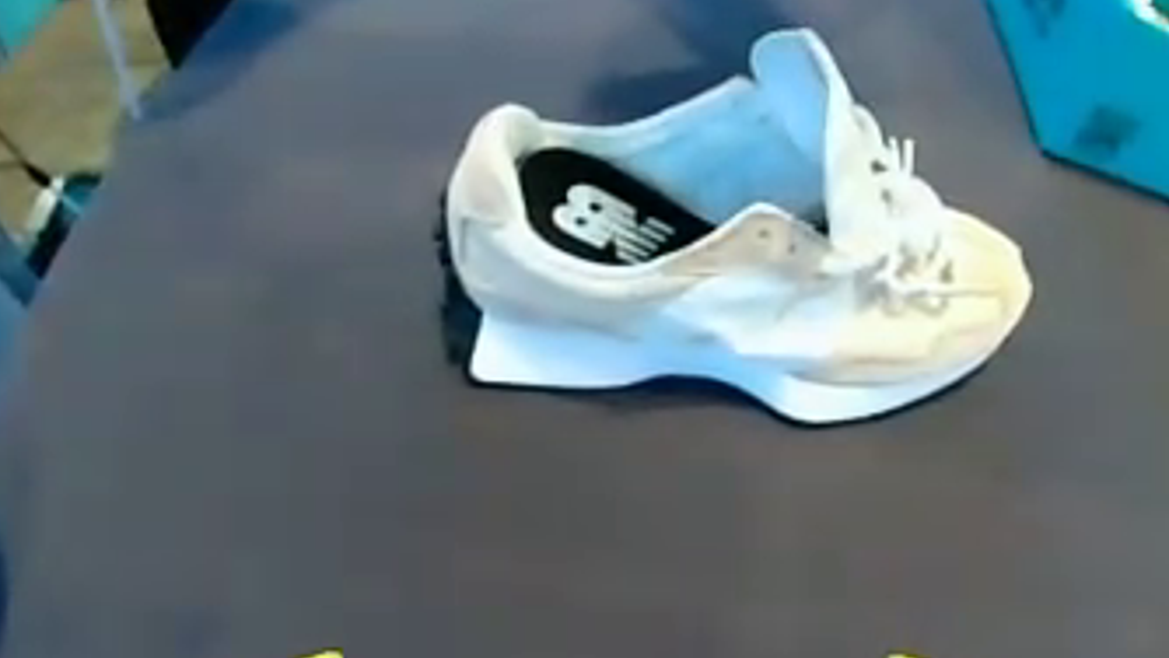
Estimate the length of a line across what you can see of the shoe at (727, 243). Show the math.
Physical size ~ 14.3 cm
Endpoints: (690, 104), (772, 408)
Size in pixels = sqrt((772 - 690)**2 + (408 - 104)**2) = 315 px
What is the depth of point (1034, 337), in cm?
38.2
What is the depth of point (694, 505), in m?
0.33
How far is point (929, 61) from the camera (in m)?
0.49
